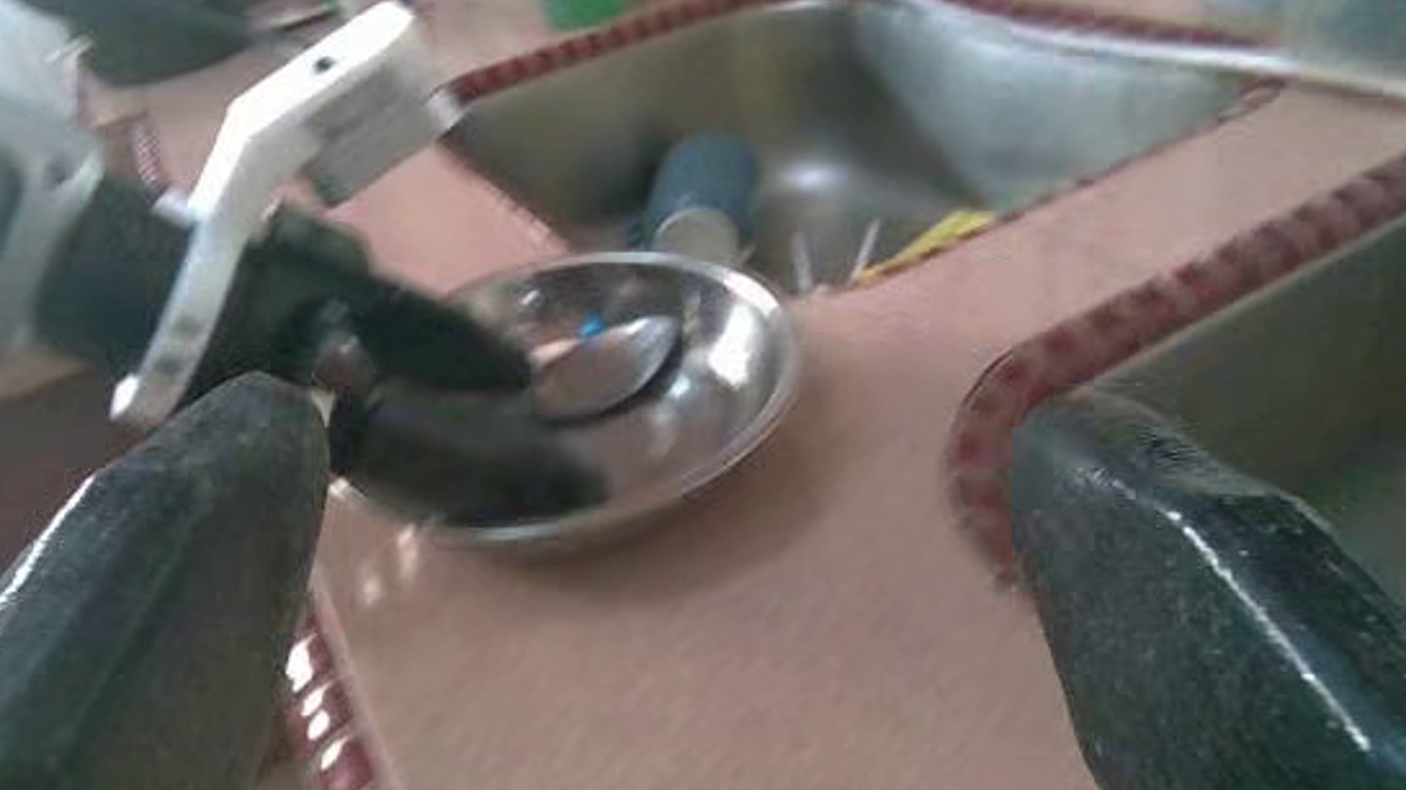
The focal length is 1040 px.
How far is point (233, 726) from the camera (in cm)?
7.5
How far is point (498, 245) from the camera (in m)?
0.459
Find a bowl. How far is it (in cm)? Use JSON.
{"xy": [717, 400], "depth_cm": 31.3}
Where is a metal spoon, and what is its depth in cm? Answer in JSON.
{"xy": [590, 374], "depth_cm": 33.2}
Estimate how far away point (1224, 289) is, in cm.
33.0
